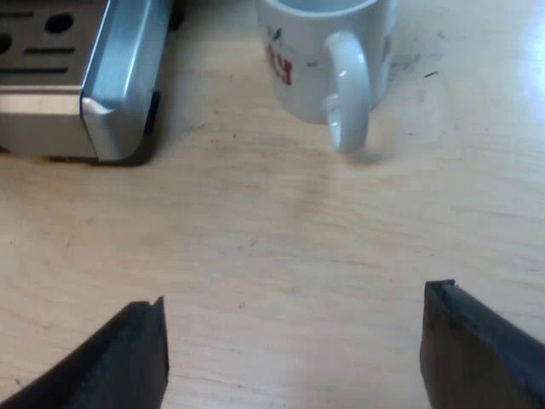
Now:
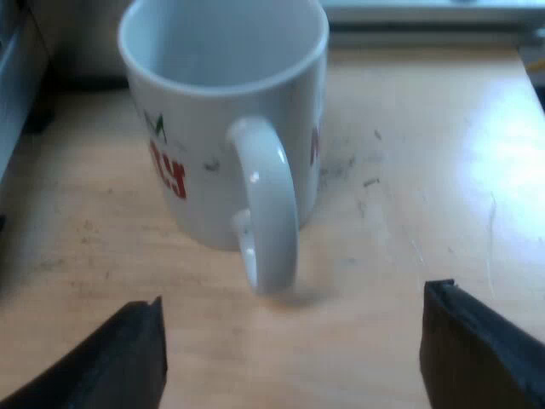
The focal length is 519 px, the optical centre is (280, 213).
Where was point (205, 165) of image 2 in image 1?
[307, 63]
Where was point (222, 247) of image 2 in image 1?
[314, 121]
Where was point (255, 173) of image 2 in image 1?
[343, 71]
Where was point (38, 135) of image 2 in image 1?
[175, 31]
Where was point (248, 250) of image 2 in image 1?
[333, 124]
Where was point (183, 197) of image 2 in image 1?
[289, 84]
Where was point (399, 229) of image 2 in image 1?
[448, 112]
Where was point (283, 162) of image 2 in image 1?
[362, 63]
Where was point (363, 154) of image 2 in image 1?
[428, 49]
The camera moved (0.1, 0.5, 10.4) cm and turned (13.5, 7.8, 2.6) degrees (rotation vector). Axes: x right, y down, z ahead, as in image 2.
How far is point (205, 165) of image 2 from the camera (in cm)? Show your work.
Match in image 1: (307, 63)
Lens distortion: small
With the camera's turn undone = (307, 63) rotated by (-13.5, -7.8, -2.6) degrees = (232, 190)
Parallax in x = 232 - 205 = 27 px
Pixels from centre = 232 - 280 = -48 px
Depth = (focal length · move right - pixels from centre · move ahead) / parallax = (519 · 0.1 - (-48) · 10.4) / 27 = (51.9 - (-499.2)) / 27 = 551.1 / 27 = 20.4 cm
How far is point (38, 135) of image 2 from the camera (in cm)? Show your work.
Match in image 1: (175, 31)
Lens distortion: small
With the camera's turn undone = (175, 31) rotated by (-13.5, -7.8, -2.6) degrees = (101, 162)
Parallax in x = 101 - 38 = 63 px
Pixels from centre = 101 - 280 = -179 px
Depth = (focal length · move right - pixels from centre · move ahead) / parallax = (519 · 0.1 - (-179) · 10.4) / 63 = (51.9 - (-1861.6)) / 63 = 1913.5 / 63 = 30.4 cm
